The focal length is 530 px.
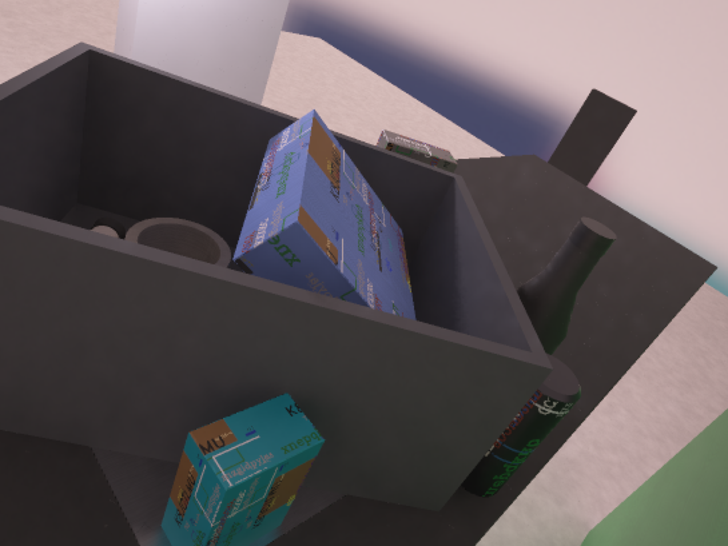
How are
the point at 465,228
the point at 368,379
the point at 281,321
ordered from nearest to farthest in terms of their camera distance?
the point at 281,321 < the point at 368,379 < the point at 465,228

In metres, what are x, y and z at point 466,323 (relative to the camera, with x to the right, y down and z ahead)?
(0.087, 0.043, 0.449)

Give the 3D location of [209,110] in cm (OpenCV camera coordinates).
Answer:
(-15.3, -16.1, 52.2)

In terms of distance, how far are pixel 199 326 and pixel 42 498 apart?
15.5cm

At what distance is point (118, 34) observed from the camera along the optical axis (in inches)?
56.71

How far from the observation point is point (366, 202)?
1.686ft

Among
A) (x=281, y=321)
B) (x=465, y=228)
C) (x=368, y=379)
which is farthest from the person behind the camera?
(x=465, y=228)

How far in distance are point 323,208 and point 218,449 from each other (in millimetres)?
187

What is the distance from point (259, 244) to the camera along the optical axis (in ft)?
1.141

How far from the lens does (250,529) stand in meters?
0.332

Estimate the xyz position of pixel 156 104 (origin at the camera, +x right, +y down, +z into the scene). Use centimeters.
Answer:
(-20.3, -16.5, 51.7)

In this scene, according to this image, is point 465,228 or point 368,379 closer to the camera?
point 368,379

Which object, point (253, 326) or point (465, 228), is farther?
point (465, 228)

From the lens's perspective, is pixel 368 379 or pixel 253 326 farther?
pixel 368 379

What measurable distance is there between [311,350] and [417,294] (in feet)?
0.910

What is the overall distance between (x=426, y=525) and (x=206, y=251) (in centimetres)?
33.0

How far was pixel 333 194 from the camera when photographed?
16.99 inches

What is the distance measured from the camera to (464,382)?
344mm

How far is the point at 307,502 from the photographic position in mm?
391

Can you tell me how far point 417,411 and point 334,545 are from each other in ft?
0.382

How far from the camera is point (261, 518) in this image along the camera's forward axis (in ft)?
1.090

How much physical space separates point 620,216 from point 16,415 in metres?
1.366

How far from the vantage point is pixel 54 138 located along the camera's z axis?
1.516 feet
